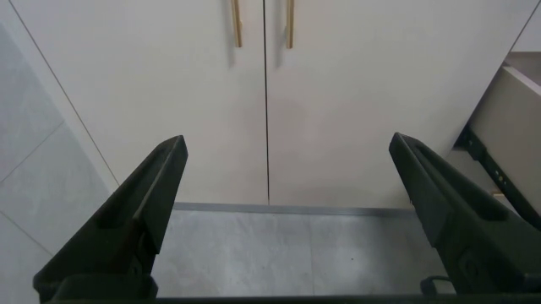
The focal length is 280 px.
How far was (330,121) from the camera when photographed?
1.901ft

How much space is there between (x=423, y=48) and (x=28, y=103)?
73.0 cm

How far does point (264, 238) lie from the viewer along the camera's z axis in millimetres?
839

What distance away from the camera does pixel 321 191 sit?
74.2 cm

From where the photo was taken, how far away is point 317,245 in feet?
2.685

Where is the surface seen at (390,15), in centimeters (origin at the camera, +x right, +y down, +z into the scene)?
(19.4, -22.4, 43.1)

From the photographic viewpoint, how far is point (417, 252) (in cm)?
79.1

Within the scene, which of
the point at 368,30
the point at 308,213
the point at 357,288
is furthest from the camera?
the point at 308,213

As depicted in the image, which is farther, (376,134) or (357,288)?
(357,288)

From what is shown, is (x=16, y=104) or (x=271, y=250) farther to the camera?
(x=271, y=250)

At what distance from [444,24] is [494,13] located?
0.242 feet

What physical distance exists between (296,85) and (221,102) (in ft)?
0.508

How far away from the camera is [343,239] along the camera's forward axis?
2.720 feet

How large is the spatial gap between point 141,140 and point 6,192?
9.84 inches

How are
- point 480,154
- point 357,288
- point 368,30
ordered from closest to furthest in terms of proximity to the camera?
point 368,30 < point 480,154 < point 357,288

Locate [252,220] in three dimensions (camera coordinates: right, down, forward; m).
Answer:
(-0.053, 0.210, 0.884)

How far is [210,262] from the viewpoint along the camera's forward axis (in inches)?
30.94

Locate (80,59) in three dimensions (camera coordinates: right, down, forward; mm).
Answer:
(-347, -178, 500)

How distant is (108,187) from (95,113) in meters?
0.259

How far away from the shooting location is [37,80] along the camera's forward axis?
52.9cm

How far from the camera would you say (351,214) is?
884 mm

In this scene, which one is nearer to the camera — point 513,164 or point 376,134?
point 513,164

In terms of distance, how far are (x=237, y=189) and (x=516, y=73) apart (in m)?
0.636
